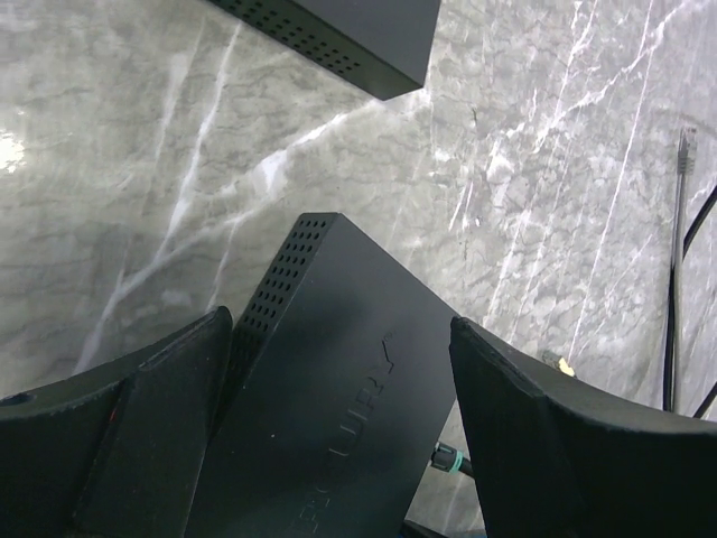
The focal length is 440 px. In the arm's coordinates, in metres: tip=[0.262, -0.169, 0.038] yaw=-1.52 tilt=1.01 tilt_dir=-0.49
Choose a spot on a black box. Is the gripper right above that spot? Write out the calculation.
Black box: pixel (334, 415)
Spot straight below the gripper: (339, 323)
Error right in the image ~ -0.002 m
Error up in the image ~ -0.032 m
Image right, in the arm's axes = (cos(yaw), sin(yaw)) = (cos(-1.52), sin(-1.52)) = (0.051, -0.999)
Image up, in the arm's axes = (-sin(yaw), cos(yaw)) = (0.999, 0.051)
Move = error right * image right + error up * image up = -0.002 * (0.051, -0.999) + (-0.032) * (0.999, 0.051) = (-0.032, 0.000) m
Target = tip + move = (0.262, -0.169) + (-0.032, 0.000) = (0.230, -0.169) m
Length of the move = sqrt((-0.032)**2 + 0.000**2) = 0.032 m
Lined up (within 0.02 m)? 0.032 >= 0.02, so no
